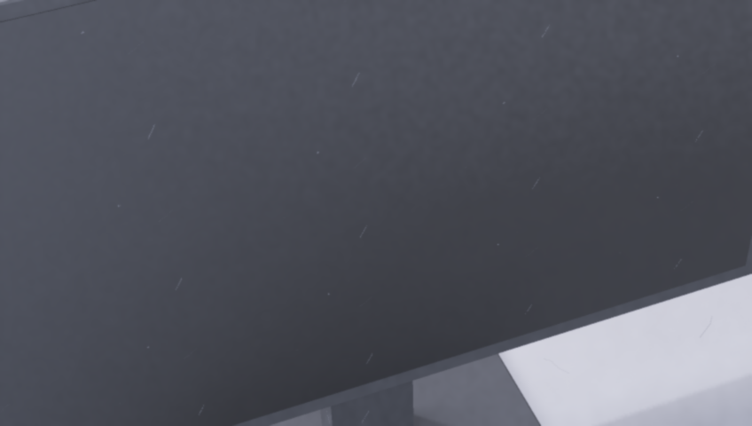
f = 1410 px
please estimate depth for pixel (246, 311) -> around 0.781m
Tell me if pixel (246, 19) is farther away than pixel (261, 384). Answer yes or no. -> no
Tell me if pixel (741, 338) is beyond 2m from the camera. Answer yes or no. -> no
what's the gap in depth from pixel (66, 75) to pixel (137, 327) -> around 0.118m
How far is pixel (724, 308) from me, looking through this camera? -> around 1.019m
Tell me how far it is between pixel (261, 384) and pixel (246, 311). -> around 0.064m
